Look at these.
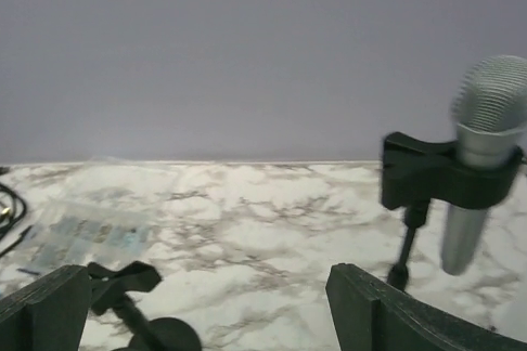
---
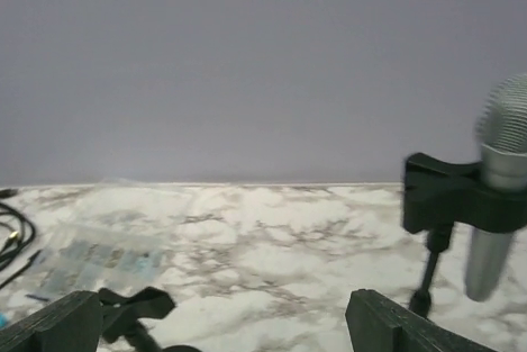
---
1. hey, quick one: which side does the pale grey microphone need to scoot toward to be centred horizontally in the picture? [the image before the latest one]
Left.
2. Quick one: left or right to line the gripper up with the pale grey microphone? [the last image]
Right.
